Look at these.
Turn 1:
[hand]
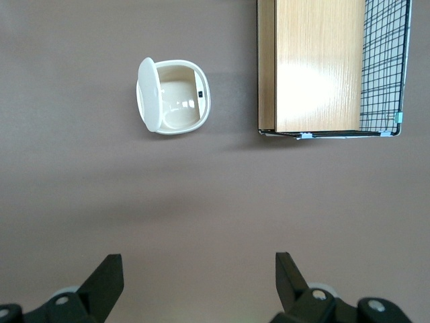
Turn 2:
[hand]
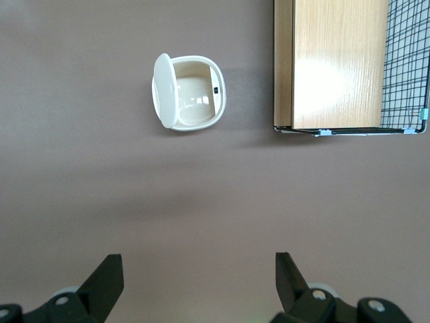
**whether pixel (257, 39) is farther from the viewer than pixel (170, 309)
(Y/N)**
N

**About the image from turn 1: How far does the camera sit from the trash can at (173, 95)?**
592 millimetres

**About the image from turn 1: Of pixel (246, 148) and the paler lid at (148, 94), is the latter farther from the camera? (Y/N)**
N

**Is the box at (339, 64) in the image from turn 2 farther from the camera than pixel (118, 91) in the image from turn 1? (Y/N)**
N

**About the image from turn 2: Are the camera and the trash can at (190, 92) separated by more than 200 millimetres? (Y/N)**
Y

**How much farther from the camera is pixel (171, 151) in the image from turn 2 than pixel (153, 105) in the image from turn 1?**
164 millimetres

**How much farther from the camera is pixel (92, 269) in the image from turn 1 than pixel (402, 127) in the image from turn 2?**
241 millimetres

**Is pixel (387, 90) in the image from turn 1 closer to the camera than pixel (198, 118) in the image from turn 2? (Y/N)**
Y

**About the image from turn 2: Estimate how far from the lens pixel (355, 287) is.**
674 millimetres

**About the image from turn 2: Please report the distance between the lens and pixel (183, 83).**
586 millimetres

